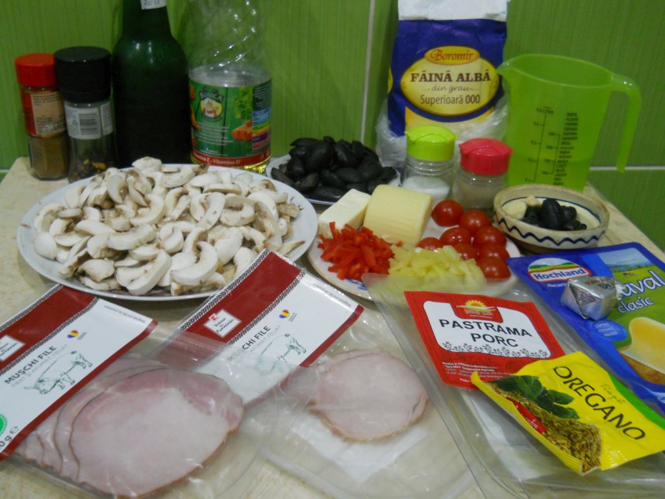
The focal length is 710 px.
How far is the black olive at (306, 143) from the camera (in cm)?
67.5
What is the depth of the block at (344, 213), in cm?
61.6
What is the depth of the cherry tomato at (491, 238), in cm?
56.2
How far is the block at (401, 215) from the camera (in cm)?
61.1
